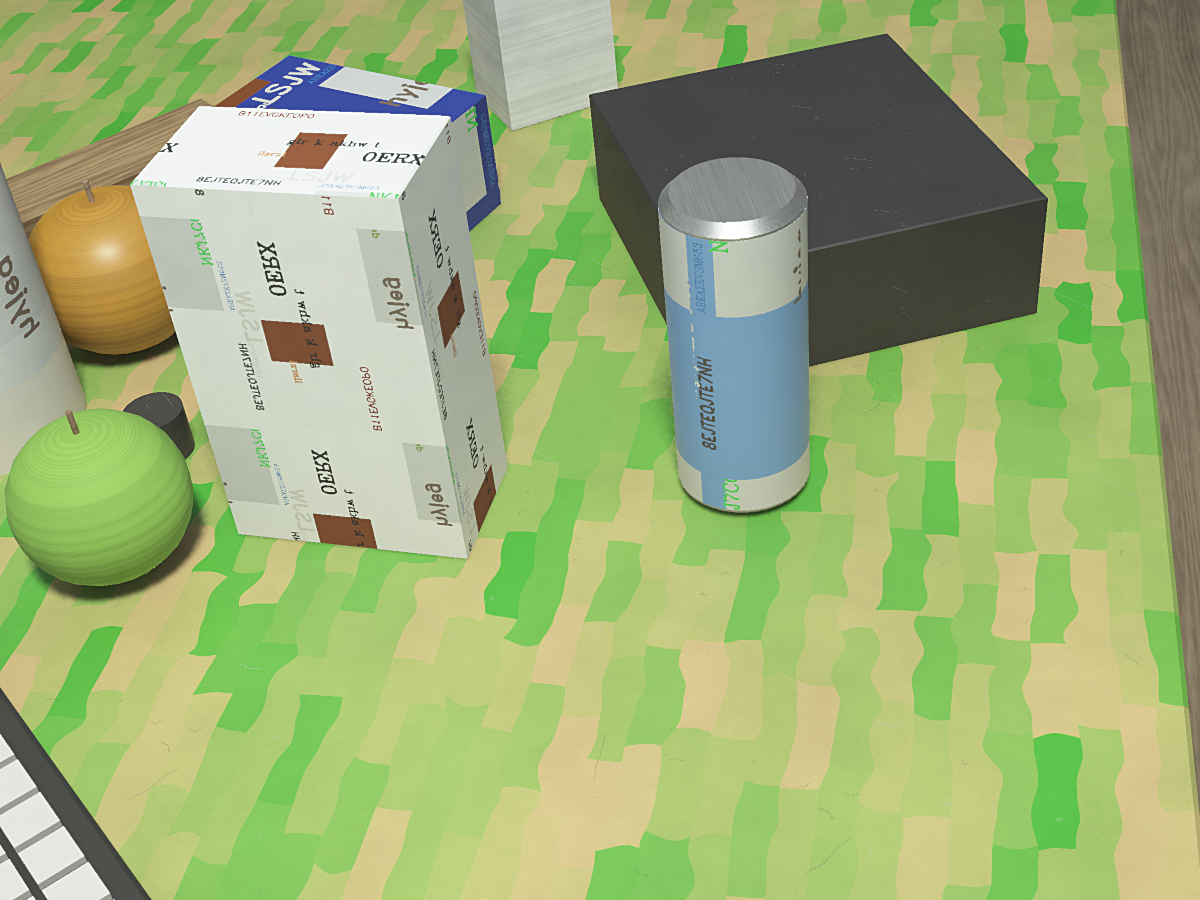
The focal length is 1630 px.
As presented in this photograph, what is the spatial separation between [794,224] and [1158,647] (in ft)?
0.642

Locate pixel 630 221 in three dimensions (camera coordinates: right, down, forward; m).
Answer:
(0.014, -0.109, 0.773)

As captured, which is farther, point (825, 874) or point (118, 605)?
point (118, 605)

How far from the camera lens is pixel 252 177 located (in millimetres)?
552

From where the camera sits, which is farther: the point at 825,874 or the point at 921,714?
the point at 921,714

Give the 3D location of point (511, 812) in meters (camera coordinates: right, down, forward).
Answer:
(-0.029, 0.120, 0.540)

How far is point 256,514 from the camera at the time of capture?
0.650 metres

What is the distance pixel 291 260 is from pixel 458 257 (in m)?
0.065

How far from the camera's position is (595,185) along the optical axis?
851 mm

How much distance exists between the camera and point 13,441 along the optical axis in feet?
2.290

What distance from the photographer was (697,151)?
74.7 cm

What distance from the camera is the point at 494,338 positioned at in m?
0.752

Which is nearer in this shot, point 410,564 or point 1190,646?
point 410,564

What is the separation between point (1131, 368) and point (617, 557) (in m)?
0.241

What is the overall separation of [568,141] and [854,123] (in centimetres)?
19.3

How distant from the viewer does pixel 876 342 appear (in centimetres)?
71.4

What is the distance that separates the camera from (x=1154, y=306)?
1873 millimetres

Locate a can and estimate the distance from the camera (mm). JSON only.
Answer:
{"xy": [738, 331], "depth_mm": 583}
